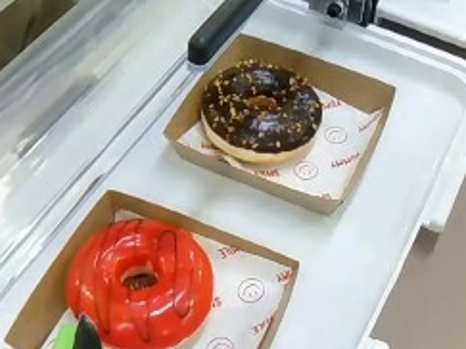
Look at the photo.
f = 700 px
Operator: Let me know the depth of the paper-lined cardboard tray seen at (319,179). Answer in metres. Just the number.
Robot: 0.513
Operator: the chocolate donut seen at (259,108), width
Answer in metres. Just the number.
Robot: 0.089
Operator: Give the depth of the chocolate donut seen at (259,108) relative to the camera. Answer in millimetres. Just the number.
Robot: 523
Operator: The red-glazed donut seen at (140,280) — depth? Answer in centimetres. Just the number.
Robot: 42.6
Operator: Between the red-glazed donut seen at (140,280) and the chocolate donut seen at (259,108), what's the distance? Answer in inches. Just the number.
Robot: 6.5
